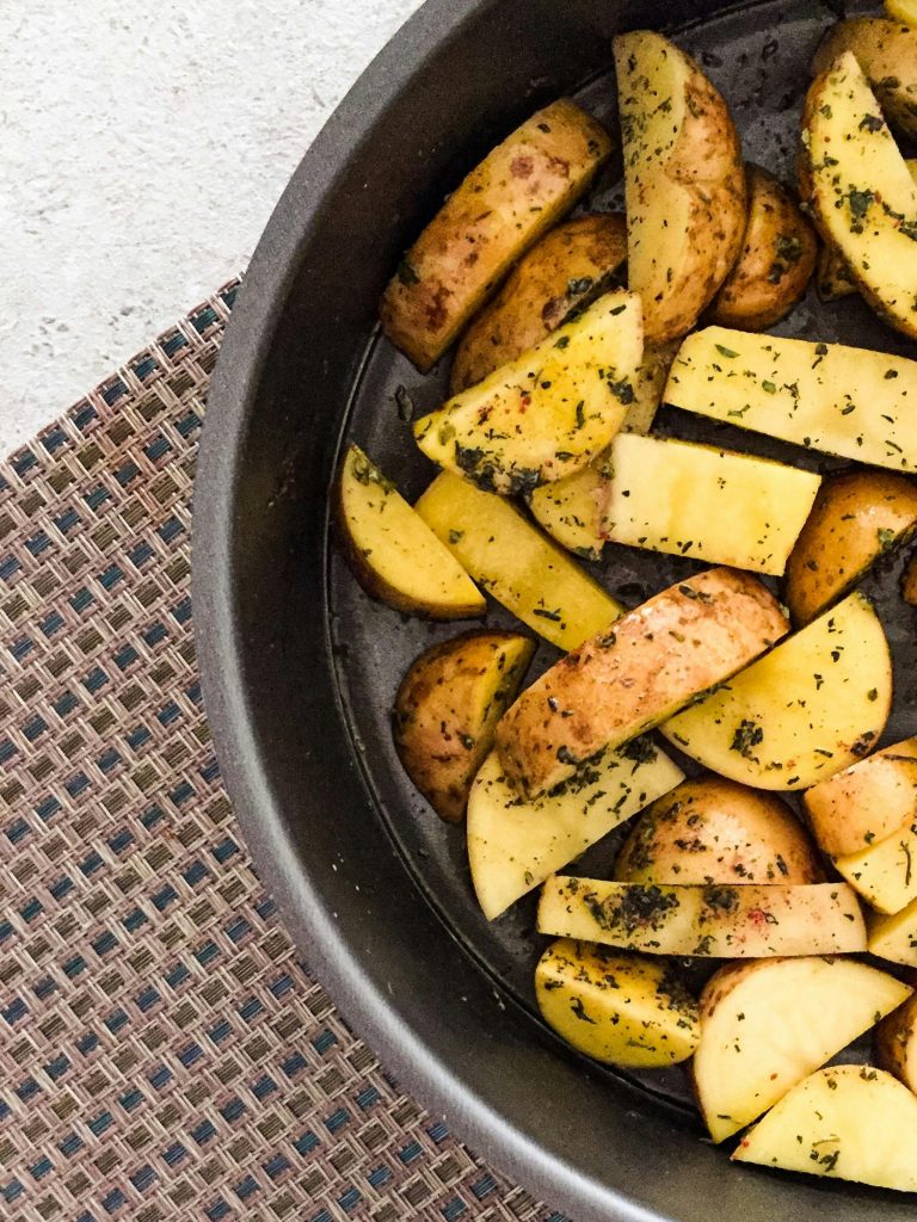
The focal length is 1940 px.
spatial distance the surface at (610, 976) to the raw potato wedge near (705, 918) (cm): 2
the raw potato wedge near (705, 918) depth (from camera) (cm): 37
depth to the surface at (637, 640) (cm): 35
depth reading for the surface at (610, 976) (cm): 37
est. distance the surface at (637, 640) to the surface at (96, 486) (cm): 11
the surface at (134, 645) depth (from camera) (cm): 38
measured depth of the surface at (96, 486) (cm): 38
